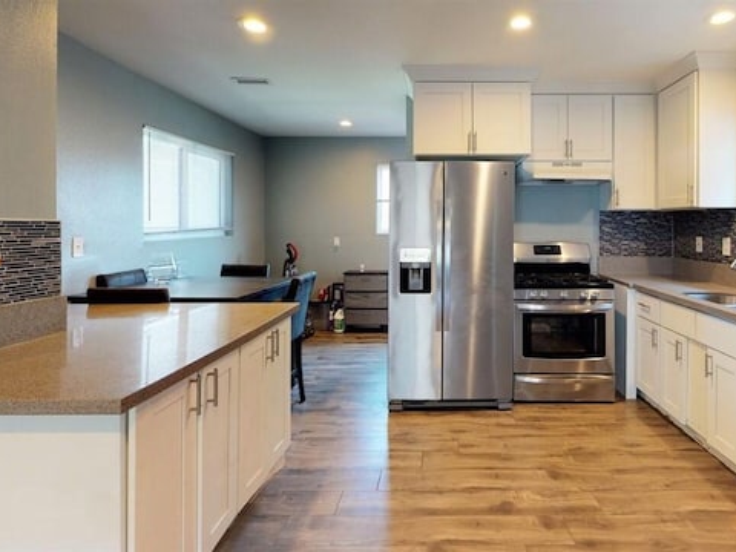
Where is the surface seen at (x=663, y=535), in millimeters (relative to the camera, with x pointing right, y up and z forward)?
(1158, -1019, 2567)

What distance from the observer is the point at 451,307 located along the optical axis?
446 cm

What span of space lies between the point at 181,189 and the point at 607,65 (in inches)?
144

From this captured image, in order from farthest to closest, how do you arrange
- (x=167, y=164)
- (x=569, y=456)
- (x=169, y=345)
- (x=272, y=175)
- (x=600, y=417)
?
(x=272, y=175) > (x=167, y=164) > (x=600, y=417) > (x=569, y=456) > (x=169, y=345)

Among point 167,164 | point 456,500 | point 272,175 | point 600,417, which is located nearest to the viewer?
point 456,500

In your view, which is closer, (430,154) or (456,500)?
(456,500)

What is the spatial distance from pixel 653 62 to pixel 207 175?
4176mm

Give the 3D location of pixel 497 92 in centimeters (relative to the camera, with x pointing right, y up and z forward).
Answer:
(91, 128, 460)

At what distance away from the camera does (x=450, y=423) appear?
4.17m

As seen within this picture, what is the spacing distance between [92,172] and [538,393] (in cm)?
330

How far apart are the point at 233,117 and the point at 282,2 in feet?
11.5

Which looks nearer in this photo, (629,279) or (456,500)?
(456,500)

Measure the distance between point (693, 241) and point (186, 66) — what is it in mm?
3866

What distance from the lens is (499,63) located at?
4424 mm

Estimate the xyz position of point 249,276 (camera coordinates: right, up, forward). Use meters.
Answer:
(-1.03, -0.01, 5.72)

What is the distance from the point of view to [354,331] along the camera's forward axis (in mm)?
7769

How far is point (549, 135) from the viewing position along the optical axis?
4.91 m

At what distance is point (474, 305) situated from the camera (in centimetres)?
447

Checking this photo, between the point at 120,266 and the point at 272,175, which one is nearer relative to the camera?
the point at 120,266

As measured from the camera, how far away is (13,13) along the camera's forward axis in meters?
2.05

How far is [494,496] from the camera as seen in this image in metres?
2.97

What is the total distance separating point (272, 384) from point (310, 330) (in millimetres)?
4922

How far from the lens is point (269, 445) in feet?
8.92
